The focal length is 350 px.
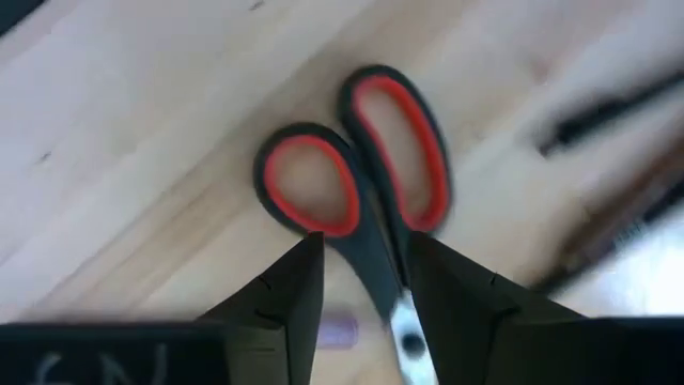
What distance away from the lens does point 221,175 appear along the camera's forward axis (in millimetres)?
135

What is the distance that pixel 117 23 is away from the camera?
121 mm

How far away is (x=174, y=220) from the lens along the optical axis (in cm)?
13.5

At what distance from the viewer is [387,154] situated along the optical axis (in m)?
0.145

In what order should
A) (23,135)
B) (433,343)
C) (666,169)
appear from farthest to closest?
1. (666,169)
2. (23,135)
3. (433,343)

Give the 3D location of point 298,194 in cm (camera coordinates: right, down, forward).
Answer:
(-1.7, 0.1, 14.1)

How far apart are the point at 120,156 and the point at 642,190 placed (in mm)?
234

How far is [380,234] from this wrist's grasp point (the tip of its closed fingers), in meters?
0.033

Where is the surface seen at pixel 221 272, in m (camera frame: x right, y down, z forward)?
(-0.049, 0.033, 0.141)

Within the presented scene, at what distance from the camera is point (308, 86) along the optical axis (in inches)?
5.34

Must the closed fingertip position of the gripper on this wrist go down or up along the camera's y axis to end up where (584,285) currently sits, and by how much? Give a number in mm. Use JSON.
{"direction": "down", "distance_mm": 29}

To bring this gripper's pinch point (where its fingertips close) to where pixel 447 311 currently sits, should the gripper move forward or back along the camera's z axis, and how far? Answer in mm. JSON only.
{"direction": "back", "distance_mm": 31}

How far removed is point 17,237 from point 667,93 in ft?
0.922

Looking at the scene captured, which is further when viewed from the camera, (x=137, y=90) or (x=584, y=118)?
(x=584, y=118)

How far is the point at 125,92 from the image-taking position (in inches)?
4.92

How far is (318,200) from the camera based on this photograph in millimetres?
143

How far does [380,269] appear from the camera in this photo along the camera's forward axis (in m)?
0.144

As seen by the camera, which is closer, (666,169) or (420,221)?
(420,221)

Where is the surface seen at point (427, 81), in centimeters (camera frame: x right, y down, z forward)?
(3.6, -4.6, 14.3)

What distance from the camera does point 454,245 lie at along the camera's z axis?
0.157 metres

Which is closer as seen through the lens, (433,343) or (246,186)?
(433,343)

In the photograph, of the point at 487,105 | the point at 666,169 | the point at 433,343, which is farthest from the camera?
the point at 666,169

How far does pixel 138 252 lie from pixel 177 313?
29 mm

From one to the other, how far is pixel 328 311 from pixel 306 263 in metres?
0.080

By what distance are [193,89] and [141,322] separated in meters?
0.094

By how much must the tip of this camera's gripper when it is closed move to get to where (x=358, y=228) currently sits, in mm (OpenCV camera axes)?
(-3, -4, 30)
